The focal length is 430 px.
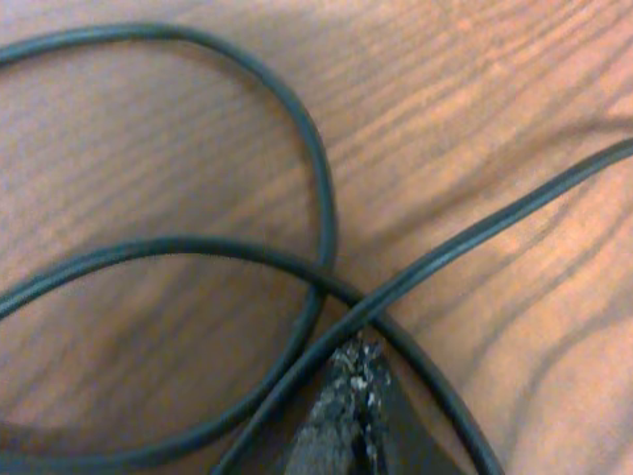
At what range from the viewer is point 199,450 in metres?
0.099

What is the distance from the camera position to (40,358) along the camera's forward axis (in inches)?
4.15

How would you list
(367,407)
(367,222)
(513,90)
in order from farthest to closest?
(513,90)
(367,222)
(367,407)

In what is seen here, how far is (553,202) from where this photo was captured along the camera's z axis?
0.415 feet

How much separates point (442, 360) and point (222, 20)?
0.434 feet

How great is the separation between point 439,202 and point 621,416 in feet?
0.238

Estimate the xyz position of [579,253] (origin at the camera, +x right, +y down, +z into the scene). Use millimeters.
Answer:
(77, 5, 120)

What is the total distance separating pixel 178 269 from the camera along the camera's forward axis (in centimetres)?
11.5

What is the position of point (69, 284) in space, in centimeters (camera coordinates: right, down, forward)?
(-6.3, 1.2, 11.3)

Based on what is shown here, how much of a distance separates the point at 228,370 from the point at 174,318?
19 mm

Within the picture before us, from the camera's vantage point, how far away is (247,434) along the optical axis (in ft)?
0.322

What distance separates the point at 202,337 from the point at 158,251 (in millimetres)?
26

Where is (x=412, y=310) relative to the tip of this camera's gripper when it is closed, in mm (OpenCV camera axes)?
(20, -15, 18)

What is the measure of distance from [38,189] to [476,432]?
0.430 feet

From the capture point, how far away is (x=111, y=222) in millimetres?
120

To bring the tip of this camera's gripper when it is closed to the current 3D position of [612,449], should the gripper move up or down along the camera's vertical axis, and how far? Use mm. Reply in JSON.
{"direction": "down", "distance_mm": 18}

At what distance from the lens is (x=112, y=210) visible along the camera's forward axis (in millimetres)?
121

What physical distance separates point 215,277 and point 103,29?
0.310 ft

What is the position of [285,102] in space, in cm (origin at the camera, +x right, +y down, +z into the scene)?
(-0.9, -4.2, 13.5)

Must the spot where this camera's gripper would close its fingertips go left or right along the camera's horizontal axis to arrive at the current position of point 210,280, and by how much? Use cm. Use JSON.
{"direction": "left", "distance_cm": 3.4}

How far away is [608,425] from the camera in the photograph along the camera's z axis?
0.102 meters

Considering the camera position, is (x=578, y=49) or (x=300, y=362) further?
(x=578, y=49)

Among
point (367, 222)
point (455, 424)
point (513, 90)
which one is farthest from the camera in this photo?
point (513, 90)

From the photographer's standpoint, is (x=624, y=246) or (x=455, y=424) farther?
(x=624, y=246)

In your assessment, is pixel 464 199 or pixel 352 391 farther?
pixel 464 199

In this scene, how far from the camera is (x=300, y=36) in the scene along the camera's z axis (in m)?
0.149

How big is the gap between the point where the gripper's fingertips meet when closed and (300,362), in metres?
0.014
